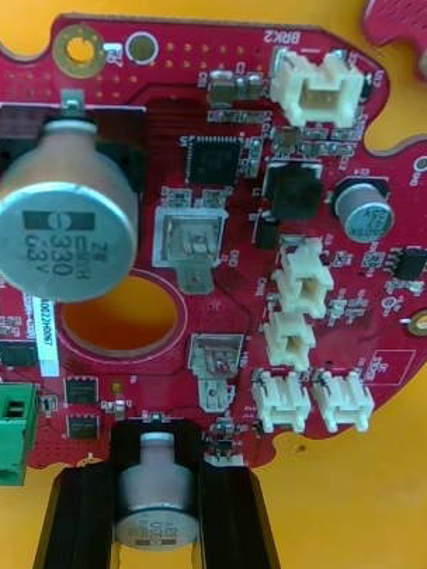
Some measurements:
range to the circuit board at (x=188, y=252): 9.4 centimetres
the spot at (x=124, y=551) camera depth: 14.2 centimetres
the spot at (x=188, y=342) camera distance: 10.8 centimetres
